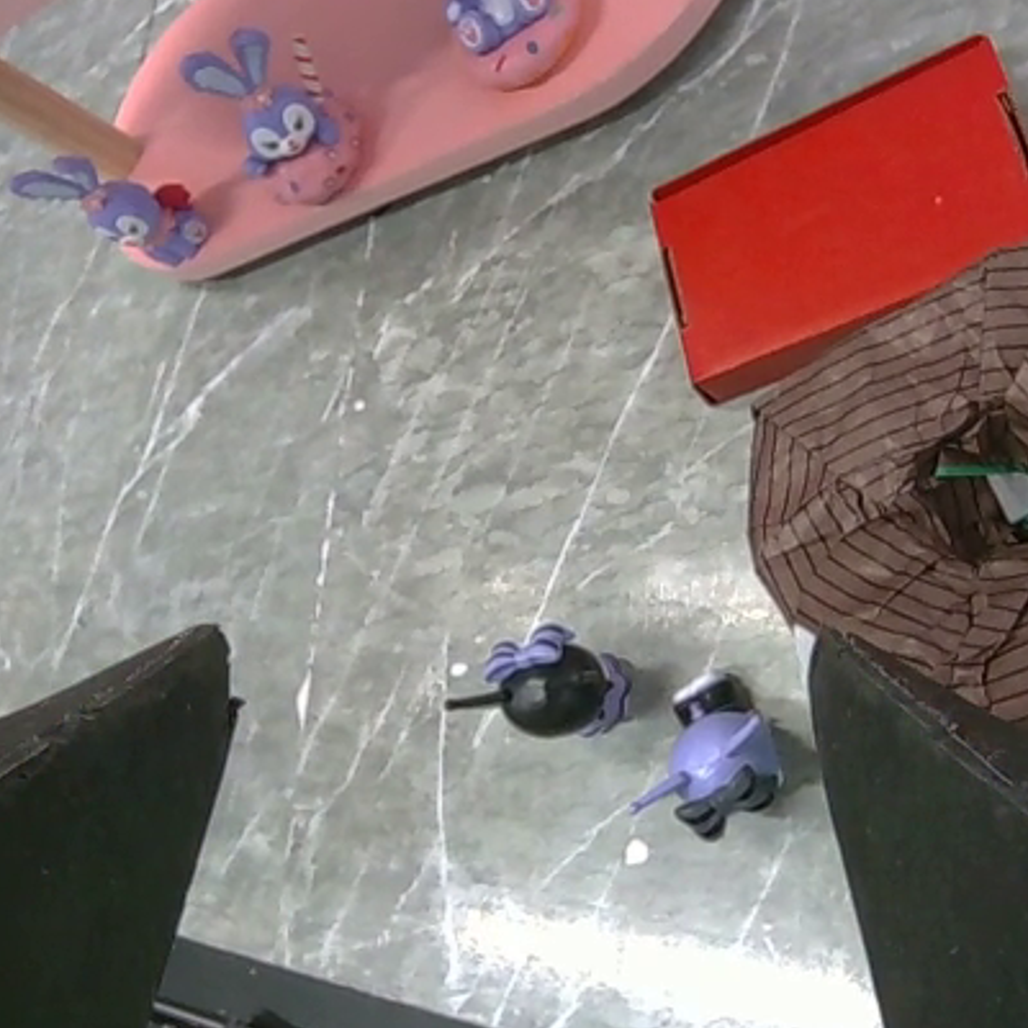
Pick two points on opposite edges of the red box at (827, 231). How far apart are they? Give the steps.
True size ≈ 12.3 cm
Edges: (678, 303), (1023, 138)
Apparent size = √((1023 − 678)² + (303 − 138)²) = 382 px
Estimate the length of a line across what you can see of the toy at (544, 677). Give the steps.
True size ≈ 3.9 cm
Edges: (528, 733), (560, 625)
Apparent size = √((560 − 528)² + (733 − 625)²) = 113 px
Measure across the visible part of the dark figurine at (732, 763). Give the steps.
True size ≈ 3.5 cm
Edges: (676, 741), (779, 781)
Apparent size = √((779 − 676)² + (781 − 741)²) = 110 px
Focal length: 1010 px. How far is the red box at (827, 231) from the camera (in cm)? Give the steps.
Distance from the camera = focal length × true size / apparent size = 1010 × 12.3 / 382 = 32.5 cm
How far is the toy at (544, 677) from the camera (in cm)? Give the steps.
Distance from the camera = focal length × true size / apparent size = 1010 × 3.9 / 113 = 34.9 cm
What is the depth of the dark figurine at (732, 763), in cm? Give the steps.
Distance from the camera = focal length × true size / apparent size = 1010 × 3.5 / 110 = 32.1 cm
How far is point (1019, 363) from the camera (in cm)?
22.1
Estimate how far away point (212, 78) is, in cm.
41.2
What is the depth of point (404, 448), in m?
0.462
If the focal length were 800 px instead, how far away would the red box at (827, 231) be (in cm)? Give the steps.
Distance from the camera = focal length × true size / apparent size = 800 × 12.3 / 382 = 25.8 cm
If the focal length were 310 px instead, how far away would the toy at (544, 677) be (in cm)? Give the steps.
Distance from the camera = focal length × true size / apparent size = 310 × 3.9 / 113 = 10.7 cm
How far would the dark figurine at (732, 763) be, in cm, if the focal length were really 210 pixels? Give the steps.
Distance from the camera = focal length × true size / apparent size = 210 × 3.5 / 110 = 6.7 cm
